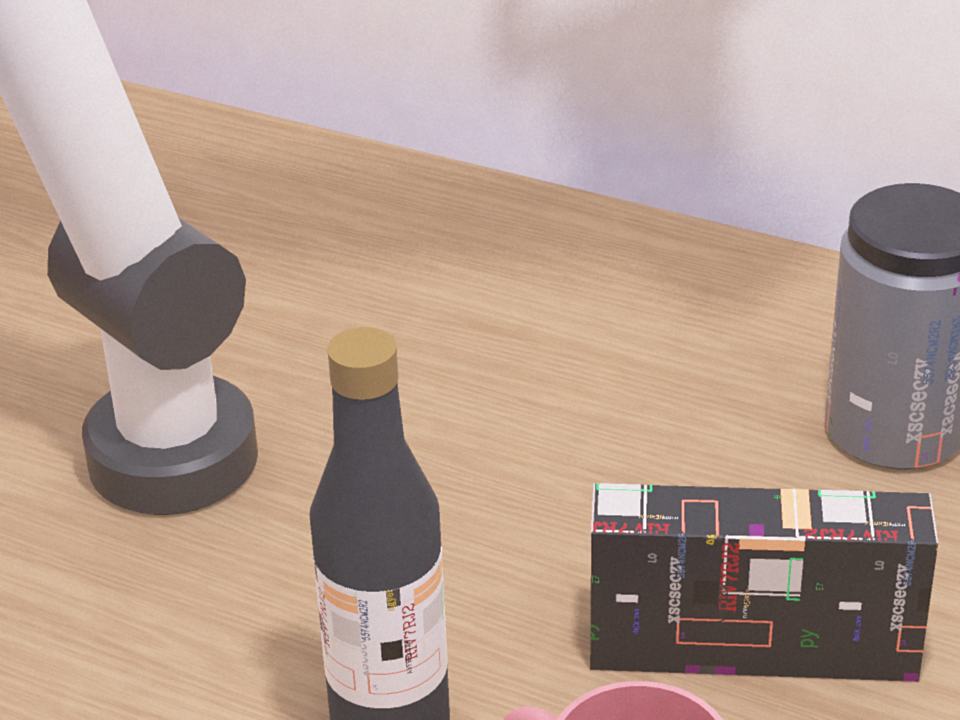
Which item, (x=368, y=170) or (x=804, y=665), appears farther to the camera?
(x=368, y=170)

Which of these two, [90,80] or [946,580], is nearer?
[90,80]

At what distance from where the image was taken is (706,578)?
1003 millimetres

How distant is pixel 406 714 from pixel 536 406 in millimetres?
293

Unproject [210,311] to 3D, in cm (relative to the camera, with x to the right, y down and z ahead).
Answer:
(-14.5, -2.6, 110.0)

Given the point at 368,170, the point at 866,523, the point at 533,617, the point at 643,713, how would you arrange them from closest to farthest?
the point at 643,713
the point at 866,523
the point at 533,617
the point at 368,170

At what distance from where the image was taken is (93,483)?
45.99 inches

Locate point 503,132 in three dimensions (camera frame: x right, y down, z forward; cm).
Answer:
(1.7, -16.9, 151.8)

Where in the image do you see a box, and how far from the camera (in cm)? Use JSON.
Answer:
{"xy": [761, 581], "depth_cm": 100.1}

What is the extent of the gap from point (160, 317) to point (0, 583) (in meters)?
0.17

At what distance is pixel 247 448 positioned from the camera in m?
1.16

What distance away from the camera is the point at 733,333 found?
4.203 ft

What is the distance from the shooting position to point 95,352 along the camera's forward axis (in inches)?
50.52

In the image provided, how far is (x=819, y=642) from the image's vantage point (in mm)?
1022

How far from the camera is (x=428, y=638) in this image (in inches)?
37.87

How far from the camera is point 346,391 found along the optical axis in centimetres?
88.3

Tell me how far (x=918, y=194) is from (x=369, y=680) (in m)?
0.41

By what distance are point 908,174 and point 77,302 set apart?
0.58 metres

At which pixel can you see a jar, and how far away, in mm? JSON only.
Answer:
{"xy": [898, 329], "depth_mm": 1107}
